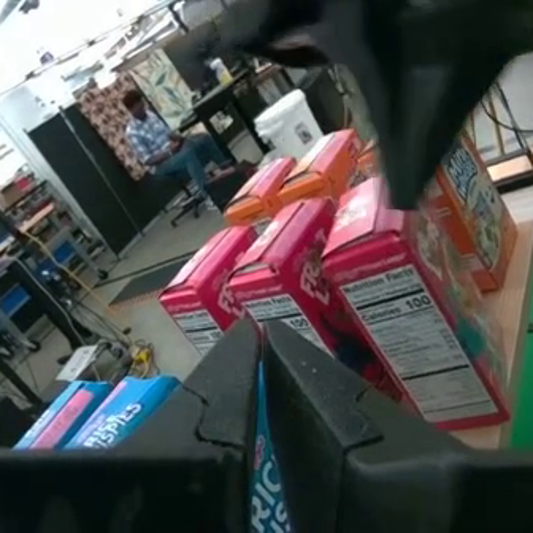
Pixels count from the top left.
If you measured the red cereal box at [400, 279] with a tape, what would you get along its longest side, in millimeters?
About 137 millimeters

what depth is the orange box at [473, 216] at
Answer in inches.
About 12.9 inches

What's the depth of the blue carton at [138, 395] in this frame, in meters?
About 0.232 meters

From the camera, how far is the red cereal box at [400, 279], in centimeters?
About 22.8 centimeters

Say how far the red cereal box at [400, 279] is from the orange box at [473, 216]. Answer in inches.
About 5.3 inches

